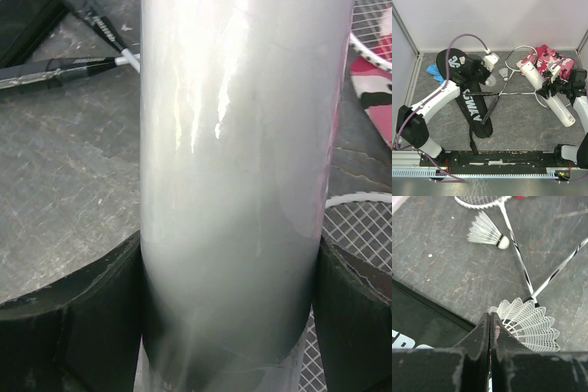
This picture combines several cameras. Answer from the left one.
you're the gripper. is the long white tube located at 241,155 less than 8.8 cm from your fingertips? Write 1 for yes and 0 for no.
1
